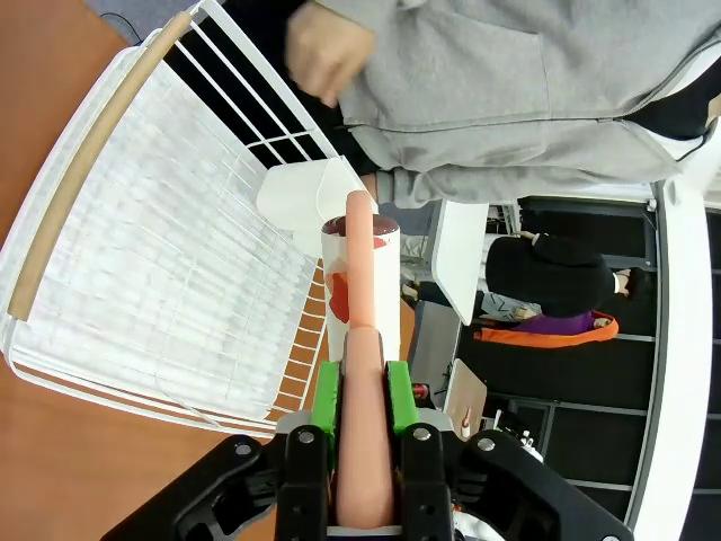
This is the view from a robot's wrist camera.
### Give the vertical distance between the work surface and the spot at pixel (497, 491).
372 millimetres

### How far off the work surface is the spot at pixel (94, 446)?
0 millimetres

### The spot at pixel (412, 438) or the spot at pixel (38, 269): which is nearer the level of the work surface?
the spot at pixel (38, 269)

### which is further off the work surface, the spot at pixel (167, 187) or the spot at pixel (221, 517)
the spot at pixel (221, 517)

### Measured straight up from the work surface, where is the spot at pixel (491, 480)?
370 millimetres

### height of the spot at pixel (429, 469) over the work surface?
356 millimetres

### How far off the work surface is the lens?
383 millimetres

